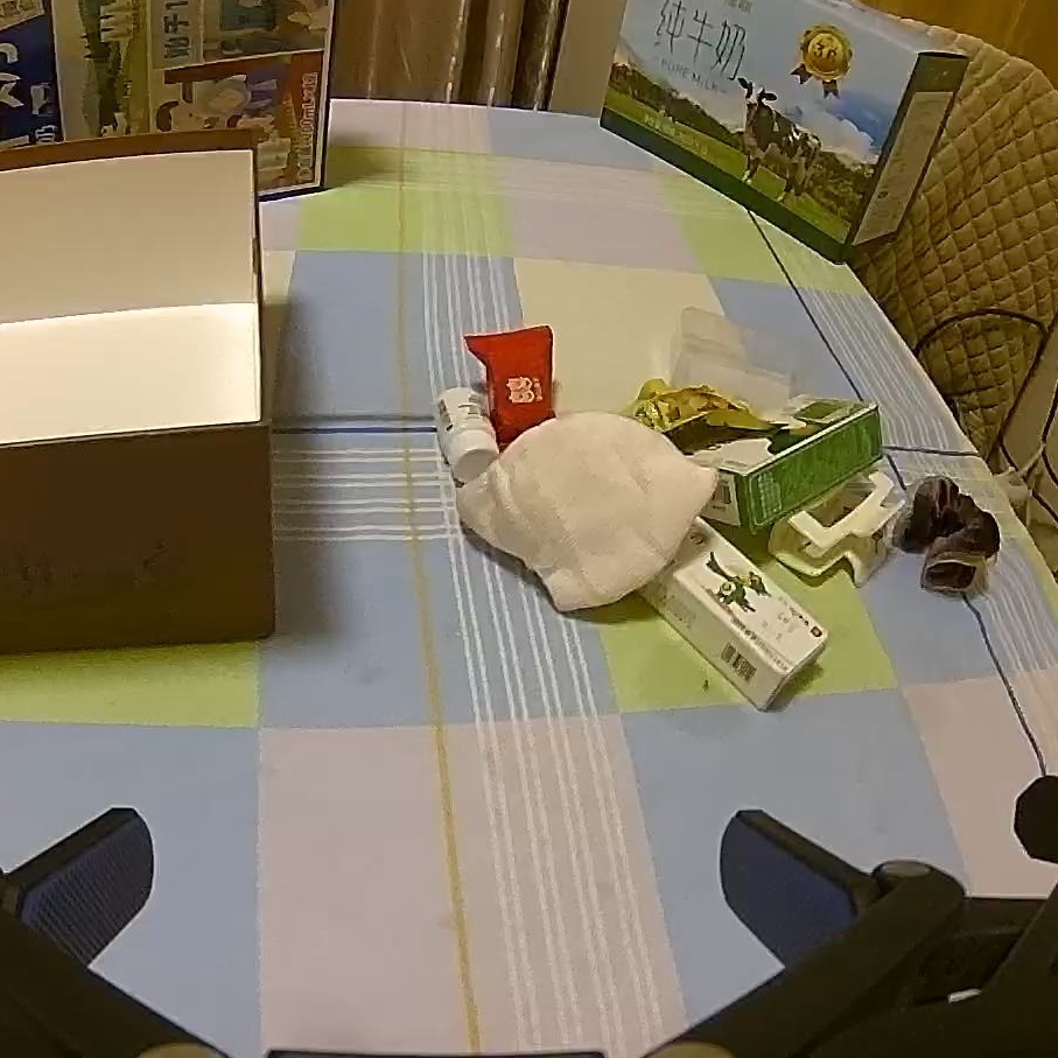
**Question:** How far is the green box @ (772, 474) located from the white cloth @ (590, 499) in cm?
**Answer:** 9.9 cm

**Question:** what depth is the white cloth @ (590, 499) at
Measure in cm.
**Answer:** 35.4 cm

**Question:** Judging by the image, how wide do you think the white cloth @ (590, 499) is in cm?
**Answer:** 8.1 cm

